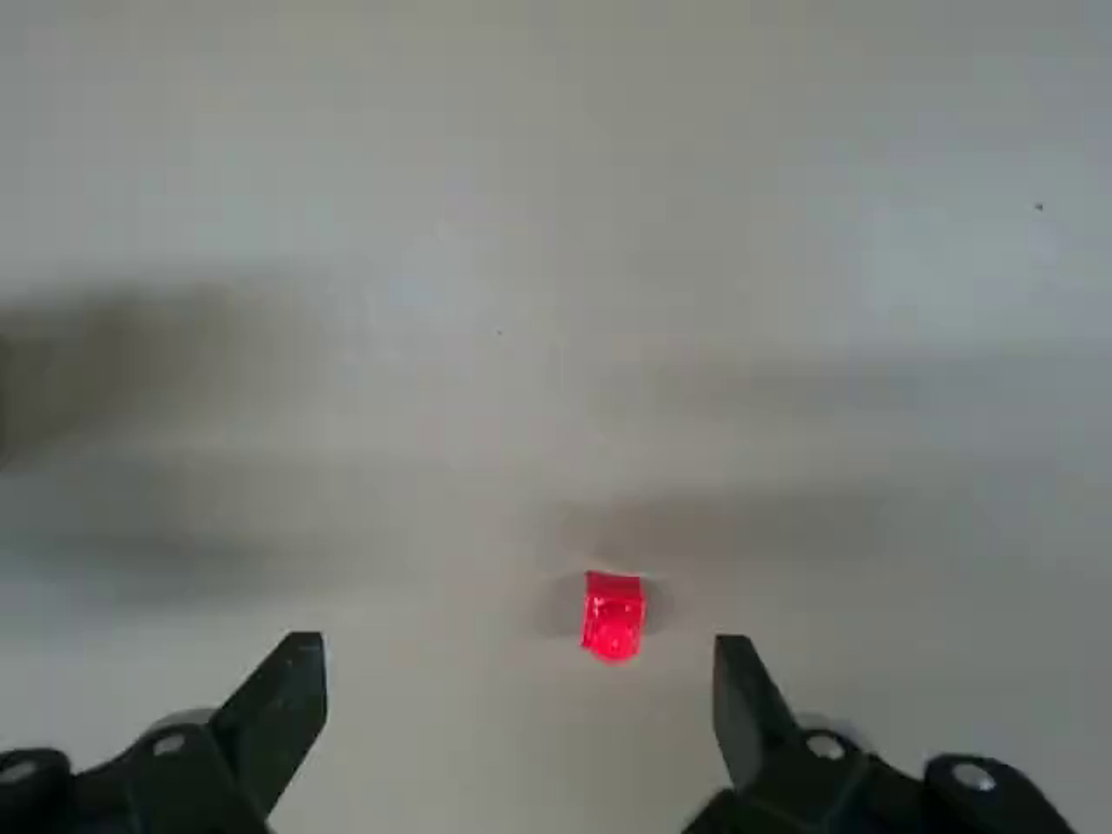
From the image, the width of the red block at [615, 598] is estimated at thirty-one millimetres.
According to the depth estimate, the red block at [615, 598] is three hundred sixty-one millimetres from the camera.
